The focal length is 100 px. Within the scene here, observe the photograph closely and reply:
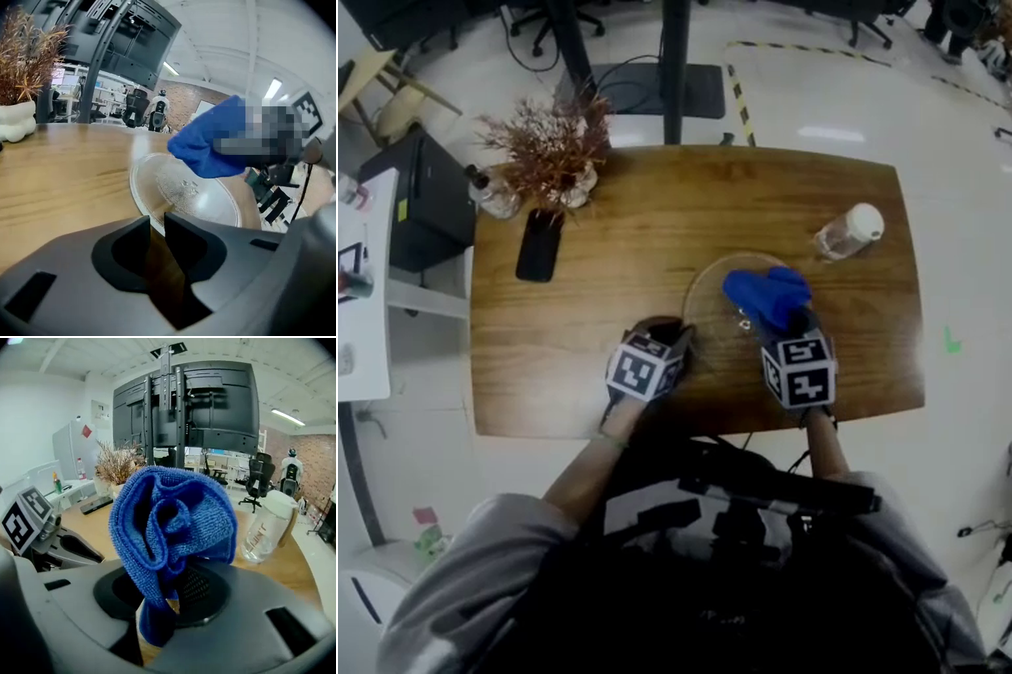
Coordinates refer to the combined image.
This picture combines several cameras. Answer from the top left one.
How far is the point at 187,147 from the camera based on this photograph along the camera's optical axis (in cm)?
16.9

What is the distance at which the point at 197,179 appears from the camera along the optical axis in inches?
9.70

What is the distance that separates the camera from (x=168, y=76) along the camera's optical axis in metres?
3.41

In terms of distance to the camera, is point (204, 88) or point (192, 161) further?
point (204, 88)

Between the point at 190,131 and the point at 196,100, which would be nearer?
the point at 190,131

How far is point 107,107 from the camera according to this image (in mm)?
2177

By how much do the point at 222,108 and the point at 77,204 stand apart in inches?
9.29

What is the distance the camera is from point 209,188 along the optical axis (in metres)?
0.24

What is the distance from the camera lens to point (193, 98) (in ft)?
11.08

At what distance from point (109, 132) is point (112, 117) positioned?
3.00m

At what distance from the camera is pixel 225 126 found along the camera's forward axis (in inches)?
5.40

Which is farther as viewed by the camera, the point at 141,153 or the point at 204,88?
the point at 204,88

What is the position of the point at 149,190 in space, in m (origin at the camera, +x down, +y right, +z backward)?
(0.036, -0.029, -0.151)

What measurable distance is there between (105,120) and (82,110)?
2.63 metres

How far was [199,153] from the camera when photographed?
169mm

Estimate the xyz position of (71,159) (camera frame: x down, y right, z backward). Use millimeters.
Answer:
(-14, -167, -126)

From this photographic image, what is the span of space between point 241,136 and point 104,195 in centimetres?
21.1
